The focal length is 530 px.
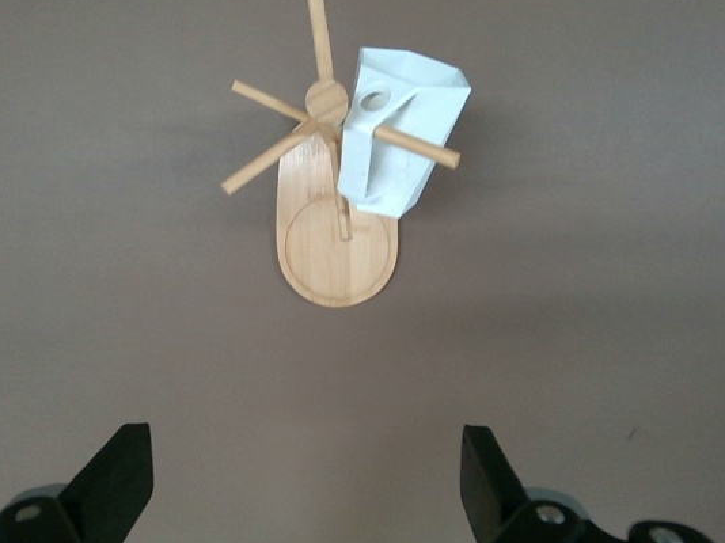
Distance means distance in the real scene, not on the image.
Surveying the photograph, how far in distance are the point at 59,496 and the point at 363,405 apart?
54.4cm

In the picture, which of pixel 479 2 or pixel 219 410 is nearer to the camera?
pixel 479 2

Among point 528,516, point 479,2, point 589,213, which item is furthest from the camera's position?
point 589,213

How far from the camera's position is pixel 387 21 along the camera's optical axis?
0.572m

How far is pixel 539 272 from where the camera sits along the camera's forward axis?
0.619 metres

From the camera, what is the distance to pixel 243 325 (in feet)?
2.046

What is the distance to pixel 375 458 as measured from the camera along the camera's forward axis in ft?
2.139

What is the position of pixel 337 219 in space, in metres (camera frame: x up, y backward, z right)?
(0.060, -0.601, -0.029)

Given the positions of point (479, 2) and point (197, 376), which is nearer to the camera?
point (479, 2)

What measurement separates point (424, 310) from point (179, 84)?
1.246 ft

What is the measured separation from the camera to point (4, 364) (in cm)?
62.3

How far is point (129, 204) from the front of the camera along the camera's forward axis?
596 mm

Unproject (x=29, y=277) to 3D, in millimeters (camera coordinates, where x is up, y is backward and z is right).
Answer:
(-7, -607, -398)

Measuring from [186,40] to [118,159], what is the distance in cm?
15.5

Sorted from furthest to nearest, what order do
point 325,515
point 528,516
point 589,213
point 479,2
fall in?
point 325,515 > point 589,213 > point 479,2 > point 528,516

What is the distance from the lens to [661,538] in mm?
99

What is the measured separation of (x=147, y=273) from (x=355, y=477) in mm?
354

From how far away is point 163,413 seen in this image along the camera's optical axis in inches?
25.14

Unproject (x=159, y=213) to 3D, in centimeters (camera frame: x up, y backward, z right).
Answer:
(6.7, -59.9, -23.6)

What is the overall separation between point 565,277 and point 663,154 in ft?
0.573

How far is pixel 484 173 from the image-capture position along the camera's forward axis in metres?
0.600

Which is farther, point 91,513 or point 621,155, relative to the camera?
point 621,155

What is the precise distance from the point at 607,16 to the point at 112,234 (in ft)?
1.997
